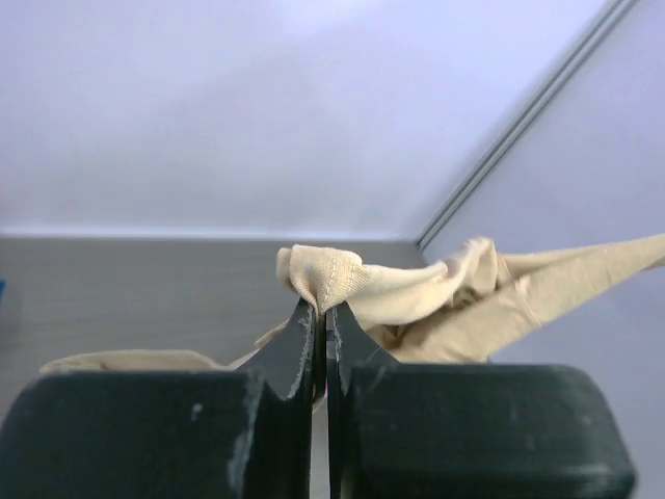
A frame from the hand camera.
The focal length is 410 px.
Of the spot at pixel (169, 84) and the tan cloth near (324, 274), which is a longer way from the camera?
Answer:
the spot at pixel (169, 84)
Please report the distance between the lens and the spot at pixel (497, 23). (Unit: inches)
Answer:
about 27 in
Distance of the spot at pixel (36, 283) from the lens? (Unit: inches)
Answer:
about 22 in
